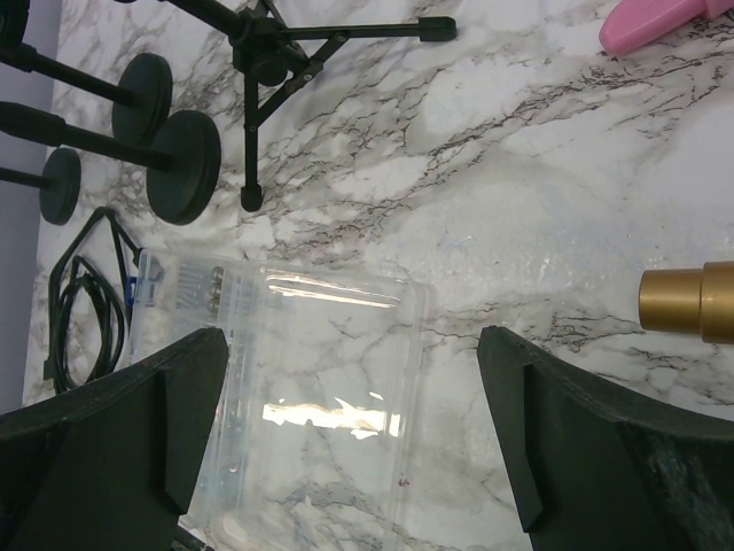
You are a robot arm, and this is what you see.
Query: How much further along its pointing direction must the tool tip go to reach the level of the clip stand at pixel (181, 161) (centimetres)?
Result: 26.9 cm
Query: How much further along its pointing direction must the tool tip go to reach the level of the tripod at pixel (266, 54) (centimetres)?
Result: 20.8 cm
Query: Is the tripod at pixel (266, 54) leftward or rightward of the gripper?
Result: Left
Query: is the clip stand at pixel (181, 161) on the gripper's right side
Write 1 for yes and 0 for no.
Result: 0
